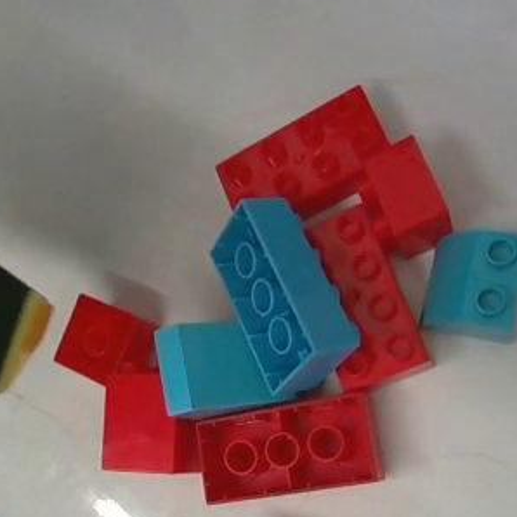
The object referred to as the light blue brick at [301, 333] is roughly 3 inches long.
